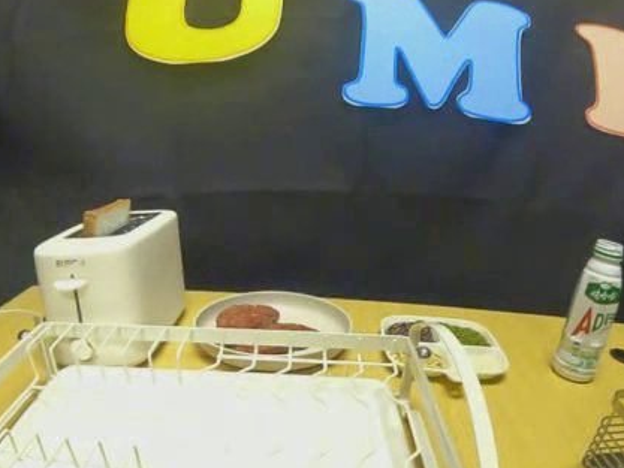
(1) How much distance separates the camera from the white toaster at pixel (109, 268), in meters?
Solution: Its depth is about 0.477 m.
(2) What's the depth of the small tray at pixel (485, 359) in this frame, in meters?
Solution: It's 0.573 m away.
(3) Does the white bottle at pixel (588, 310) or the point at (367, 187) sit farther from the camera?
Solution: That would be the point at (367, 187).
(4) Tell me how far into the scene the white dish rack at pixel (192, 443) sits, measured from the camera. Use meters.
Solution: The depth is 0.374 m.
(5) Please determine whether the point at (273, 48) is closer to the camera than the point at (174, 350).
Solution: nope
